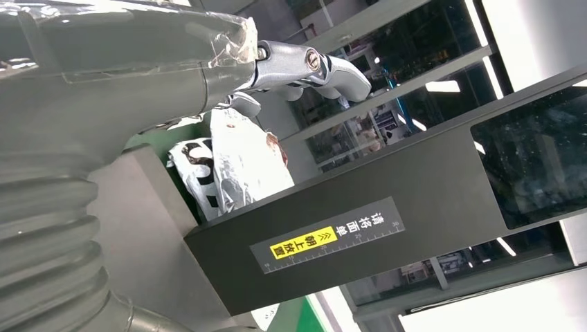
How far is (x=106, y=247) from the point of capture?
315 mm

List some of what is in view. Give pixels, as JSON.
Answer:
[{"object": "yellow label", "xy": [305, 243]}]
